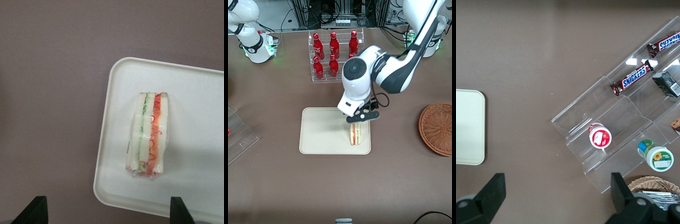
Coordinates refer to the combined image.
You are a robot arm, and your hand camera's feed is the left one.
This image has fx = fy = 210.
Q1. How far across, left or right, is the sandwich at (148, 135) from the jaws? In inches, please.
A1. right: 1.8 inches

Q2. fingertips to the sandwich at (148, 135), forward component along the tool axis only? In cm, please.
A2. 14.0 centimetres

